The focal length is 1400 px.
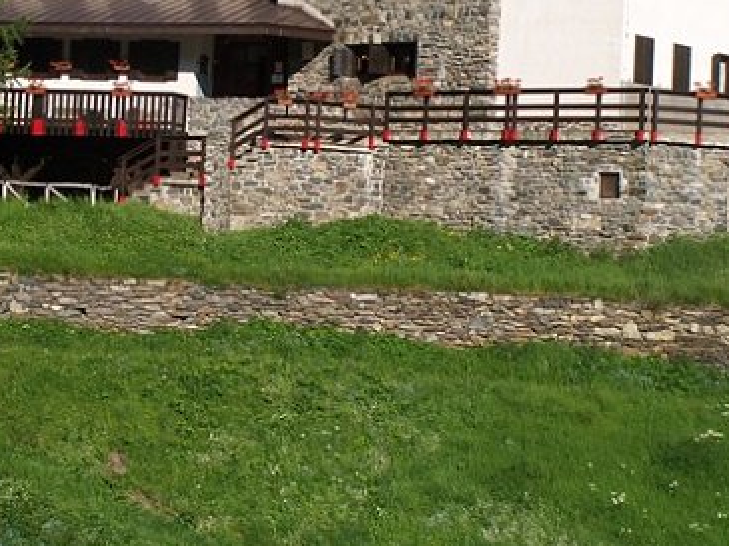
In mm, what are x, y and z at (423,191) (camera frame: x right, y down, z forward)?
(1447, -2008, 34145)

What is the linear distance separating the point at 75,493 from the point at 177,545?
2185 millimetres

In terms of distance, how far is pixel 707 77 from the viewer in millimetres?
38307

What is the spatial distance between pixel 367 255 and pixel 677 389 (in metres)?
9.14

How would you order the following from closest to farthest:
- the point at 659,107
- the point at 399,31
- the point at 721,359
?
the point at 721,359 < the point at 659,107 < the point at 399,31

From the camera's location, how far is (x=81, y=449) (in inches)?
897

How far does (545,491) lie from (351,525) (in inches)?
116

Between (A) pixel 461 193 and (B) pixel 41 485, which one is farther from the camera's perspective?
(A) pixel 461 193

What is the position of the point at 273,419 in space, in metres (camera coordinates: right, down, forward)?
(-1.49, 2.40, 23.56)

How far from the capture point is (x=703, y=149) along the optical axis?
31440 millimetres

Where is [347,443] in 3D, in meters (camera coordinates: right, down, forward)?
(-0.26, 2.71, 22.73)

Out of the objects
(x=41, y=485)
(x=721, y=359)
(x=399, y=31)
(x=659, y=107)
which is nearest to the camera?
(x=41, y=485)

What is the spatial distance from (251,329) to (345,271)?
2.27 meters

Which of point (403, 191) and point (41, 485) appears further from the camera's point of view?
point (403, 191)

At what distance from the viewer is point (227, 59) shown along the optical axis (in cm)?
4311

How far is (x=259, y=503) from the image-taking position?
21249 mm

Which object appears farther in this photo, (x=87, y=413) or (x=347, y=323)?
(x=347, y=323)

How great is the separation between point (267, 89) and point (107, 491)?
22649 mm

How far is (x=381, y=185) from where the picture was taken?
3487cm

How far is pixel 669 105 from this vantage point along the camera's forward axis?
107 feet

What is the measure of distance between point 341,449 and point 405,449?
1.02 m

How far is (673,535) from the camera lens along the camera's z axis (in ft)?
65.0

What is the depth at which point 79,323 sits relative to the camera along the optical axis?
2911cm
